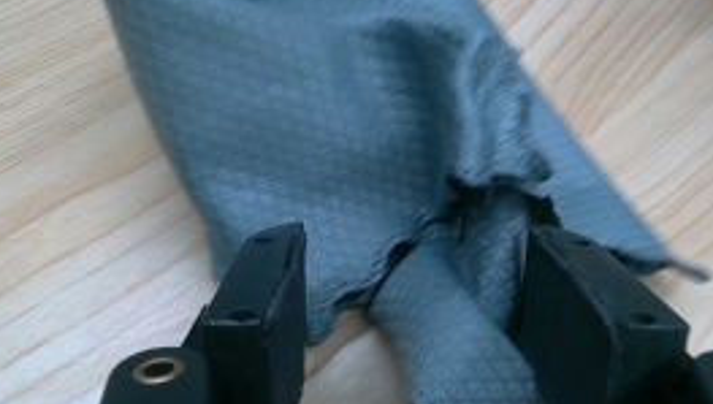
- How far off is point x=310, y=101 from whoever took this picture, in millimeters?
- 115 mm
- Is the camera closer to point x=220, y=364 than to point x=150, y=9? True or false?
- True
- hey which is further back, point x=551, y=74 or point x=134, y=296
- Point x=551, y=74
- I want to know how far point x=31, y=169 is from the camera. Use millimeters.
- 139 mm
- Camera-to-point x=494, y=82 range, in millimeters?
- 120 mm
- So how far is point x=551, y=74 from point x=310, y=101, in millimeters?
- 81 mm
